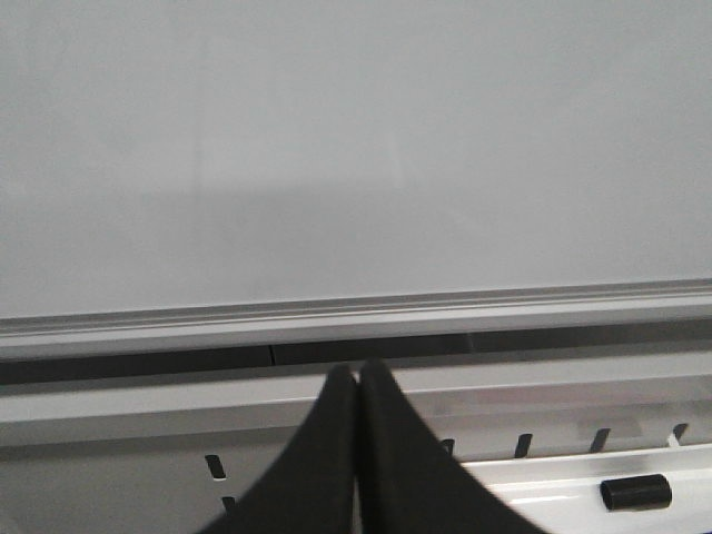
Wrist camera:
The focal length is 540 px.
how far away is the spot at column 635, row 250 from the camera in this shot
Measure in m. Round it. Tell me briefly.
Approximately 0.26m.
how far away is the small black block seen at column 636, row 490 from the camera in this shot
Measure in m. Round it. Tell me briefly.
Approximately 0.27m.
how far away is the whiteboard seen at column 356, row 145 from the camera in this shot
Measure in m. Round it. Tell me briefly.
Approximately 0.24m.
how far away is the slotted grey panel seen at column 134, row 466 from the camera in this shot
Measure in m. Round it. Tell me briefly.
Approximately 0.29m.
